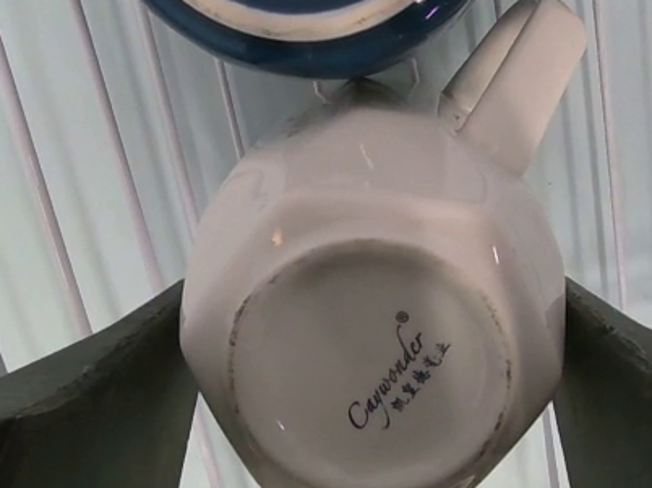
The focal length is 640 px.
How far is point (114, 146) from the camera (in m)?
0.225
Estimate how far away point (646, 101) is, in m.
0.222
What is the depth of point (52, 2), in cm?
21.2
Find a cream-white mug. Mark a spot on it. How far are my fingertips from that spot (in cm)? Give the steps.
Where the fingertips would meet: pixel (375, 291), depth ≈ 14.9 cm
Cream-white mug: pixel (372, 336), depth ≈ 10.3 cm
Forward = object depth - fingertip depth = 10.3 - 14.9 = -4.6 cm
Right of the fingertips ≈ 0.0 cm
Down from the fingertips ≈ 0.2 cm
Total distance = √(forward² + right² + down²) = √((-4.6)² + 0.0² + 0.2²) = 4.6 cm
